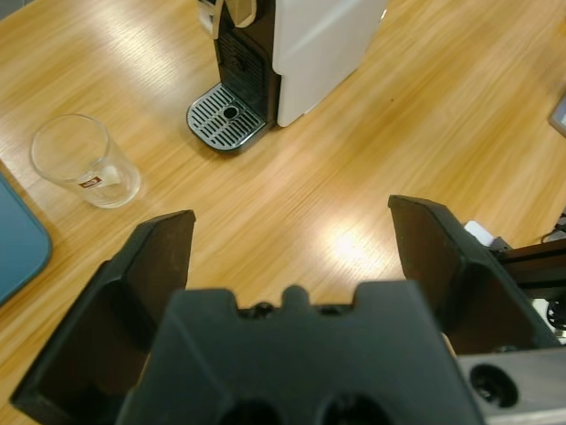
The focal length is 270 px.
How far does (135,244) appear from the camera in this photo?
86mm

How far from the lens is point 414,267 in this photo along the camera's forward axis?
3.90 inches

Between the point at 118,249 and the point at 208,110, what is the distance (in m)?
0.200

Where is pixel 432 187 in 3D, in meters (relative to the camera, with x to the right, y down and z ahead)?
(0.211, -0.035, 0.383)

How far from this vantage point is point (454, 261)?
0.075m

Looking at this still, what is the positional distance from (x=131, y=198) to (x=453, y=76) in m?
0.519

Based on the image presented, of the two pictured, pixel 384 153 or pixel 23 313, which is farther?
pixel 384 153

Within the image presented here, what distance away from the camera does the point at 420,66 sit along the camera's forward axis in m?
0.451

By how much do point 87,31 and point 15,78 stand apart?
11.7 cm

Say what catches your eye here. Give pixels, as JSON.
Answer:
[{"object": "empty glass", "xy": [84, 160]}]

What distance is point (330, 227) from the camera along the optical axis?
350mm

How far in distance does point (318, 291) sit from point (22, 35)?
549mm

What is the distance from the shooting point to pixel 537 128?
0.438 metres

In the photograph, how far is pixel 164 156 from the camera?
357 mm

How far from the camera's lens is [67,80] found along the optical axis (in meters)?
0.376

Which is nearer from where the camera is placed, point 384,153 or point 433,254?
point 433,254

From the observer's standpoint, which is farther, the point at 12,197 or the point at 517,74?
the point at 517,74

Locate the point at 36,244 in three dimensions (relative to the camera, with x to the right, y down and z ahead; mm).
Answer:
(-277, 36, 305)
